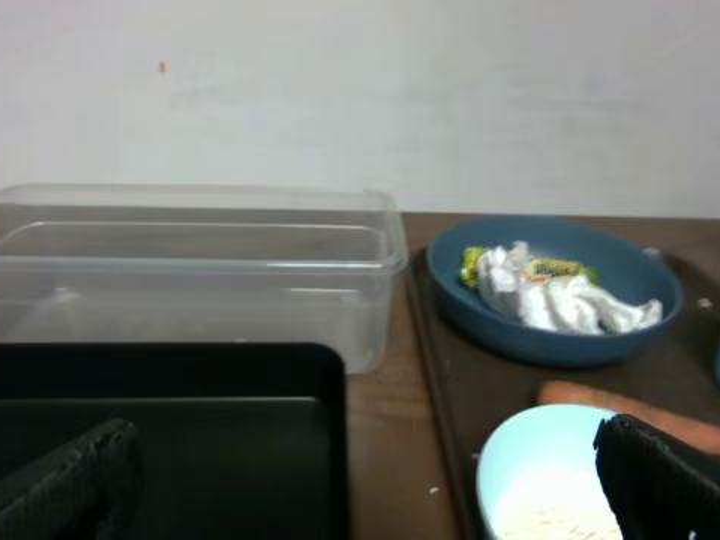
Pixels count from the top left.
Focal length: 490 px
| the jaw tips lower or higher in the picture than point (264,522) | higher |
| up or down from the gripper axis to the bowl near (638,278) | down |
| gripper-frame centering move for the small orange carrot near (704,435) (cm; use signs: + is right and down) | (20.7, 14.8) |
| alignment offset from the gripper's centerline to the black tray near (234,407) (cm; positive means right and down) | (-8.8, 15.2) |
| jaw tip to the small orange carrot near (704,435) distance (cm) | 29.5 |
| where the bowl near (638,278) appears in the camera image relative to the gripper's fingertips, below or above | above |
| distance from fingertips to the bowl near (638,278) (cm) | 40.9 |
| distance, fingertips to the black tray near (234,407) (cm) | 25.1 |
